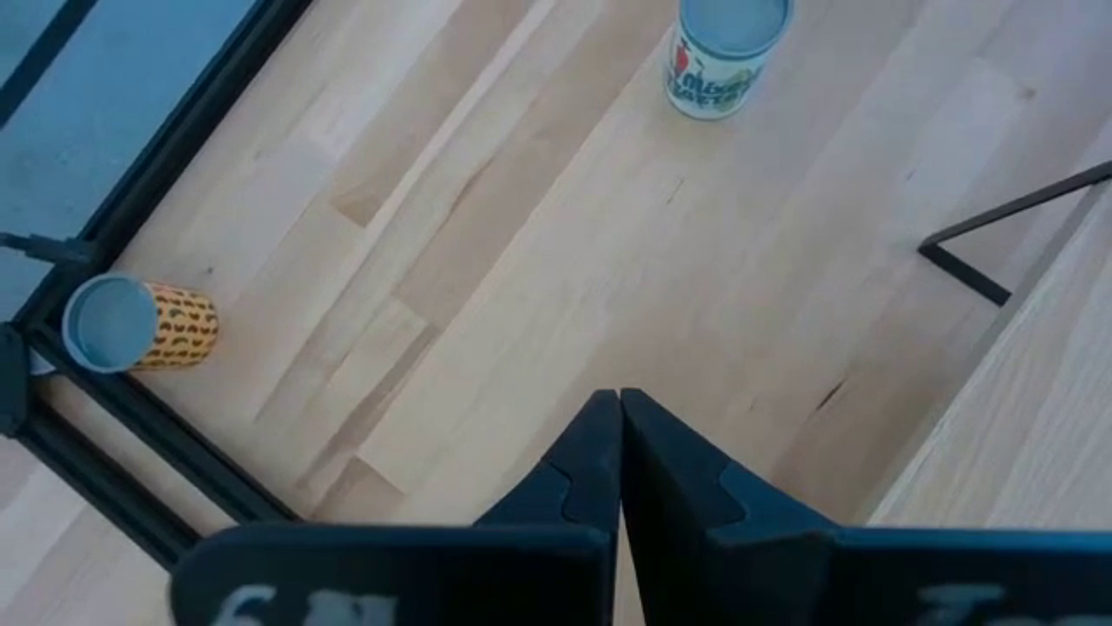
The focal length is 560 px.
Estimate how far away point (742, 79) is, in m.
0.348
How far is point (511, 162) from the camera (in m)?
0.409
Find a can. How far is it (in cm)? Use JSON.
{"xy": [727, 33], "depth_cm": 32.6}
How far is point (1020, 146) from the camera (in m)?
0.384
